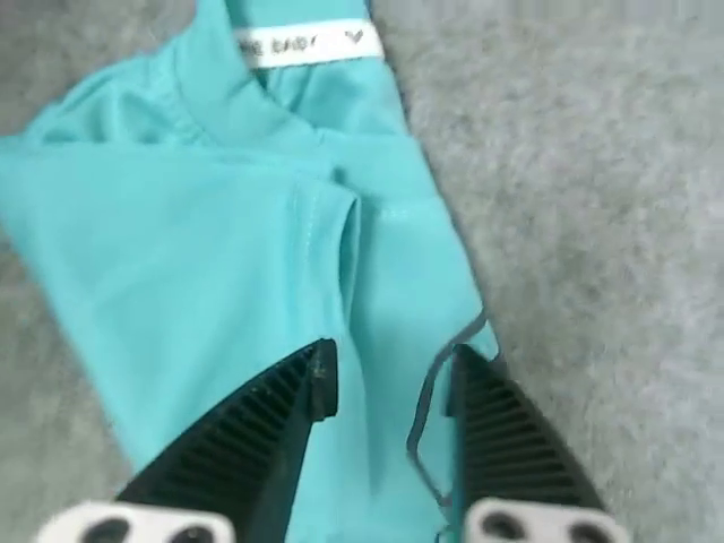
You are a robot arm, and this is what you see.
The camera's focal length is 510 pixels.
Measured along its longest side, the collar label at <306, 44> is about 4.2 centimetres.
